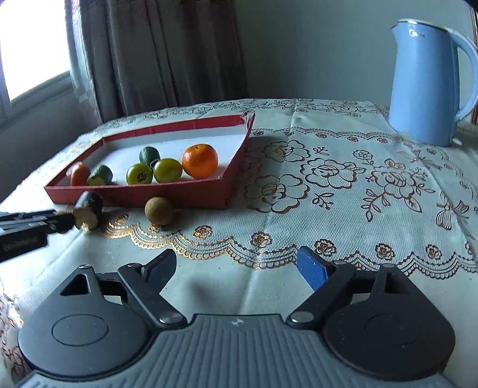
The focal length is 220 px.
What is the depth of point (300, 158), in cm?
27.8
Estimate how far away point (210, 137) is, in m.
0.363
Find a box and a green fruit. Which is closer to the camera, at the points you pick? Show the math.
Box: at (116, 151), depth ≈ 39.8 cm
Green fruit: at (168, 170), depth ≈ 25.0 cm
Comparison: 25.0 < 39.8
Closer to the camera: green fruit
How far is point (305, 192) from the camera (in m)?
0.220
